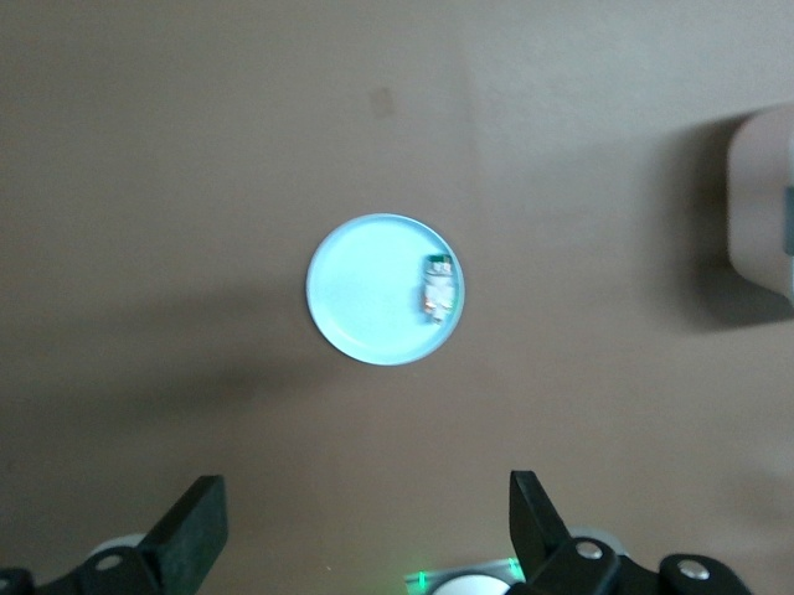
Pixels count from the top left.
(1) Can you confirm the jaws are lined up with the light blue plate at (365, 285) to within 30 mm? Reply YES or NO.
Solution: NO
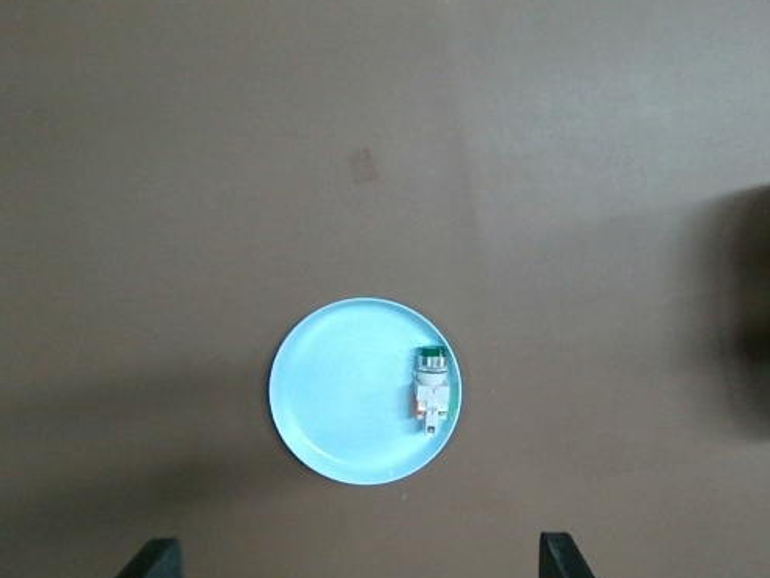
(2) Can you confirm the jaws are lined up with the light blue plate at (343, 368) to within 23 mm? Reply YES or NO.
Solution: NO
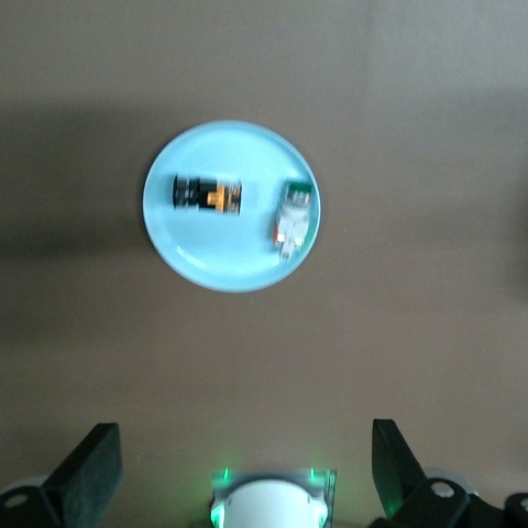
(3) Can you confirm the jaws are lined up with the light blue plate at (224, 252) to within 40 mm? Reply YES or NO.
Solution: NO
